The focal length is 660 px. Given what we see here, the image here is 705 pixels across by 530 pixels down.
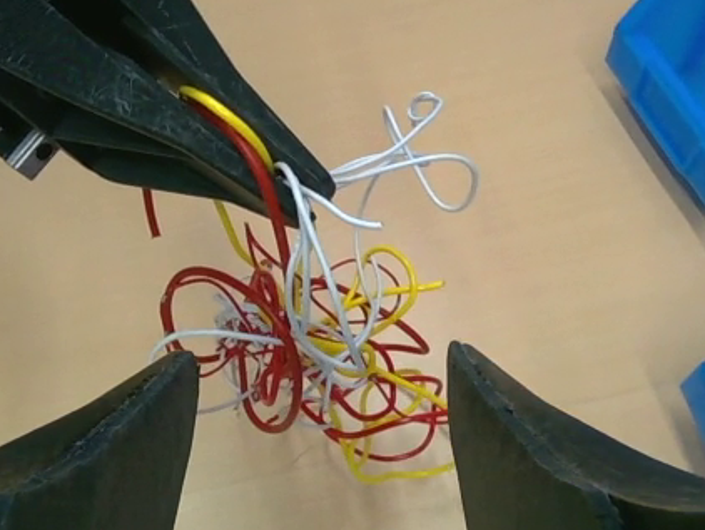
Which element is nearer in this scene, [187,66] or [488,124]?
[187,66]

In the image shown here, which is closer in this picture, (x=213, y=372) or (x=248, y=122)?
(x=248, y=122)

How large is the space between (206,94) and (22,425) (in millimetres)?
306

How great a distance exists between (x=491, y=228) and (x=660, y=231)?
0.108m

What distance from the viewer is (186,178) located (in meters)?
0.190

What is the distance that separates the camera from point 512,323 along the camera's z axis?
15.80 inches

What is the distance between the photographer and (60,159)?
50.1cm

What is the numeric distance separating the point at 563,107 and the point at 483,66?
7.3cm

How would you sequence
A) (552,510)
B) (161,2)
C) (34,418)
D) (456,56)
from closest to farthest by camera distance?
(552,510) → (161,2) → (34,418) → (456,56)

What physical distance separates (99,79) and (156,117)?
0.015 meters

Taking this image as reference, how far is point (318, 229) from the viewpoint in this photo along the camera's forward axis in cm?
44.9

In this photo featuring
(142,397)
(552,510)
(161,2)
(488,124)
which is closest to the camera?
(552,510)

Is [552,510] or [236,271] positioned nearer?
[552,510]

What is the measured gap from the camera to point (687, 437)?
357mm

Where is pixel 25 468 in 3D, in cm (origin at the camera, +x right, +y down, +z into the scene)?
(-4.0, 2.5, 8.0)

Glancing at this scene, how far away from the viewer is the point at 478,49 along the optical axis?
0.529 metres

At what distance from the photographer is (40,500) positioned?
0.071m

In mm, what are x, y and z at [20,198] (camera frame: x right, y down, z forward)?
(-246, -50, 485)

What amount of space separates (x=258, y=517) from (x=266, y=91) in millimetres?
323

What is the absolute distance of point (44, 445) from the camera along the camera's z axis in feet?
0.289

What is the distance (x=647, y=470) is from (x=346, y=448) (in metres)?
0.289

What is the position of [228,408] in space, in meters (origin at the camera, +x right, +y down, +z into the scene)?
(-0.073, 0.084, 0.385)

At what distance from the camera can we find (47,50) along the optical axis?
0.148 metres
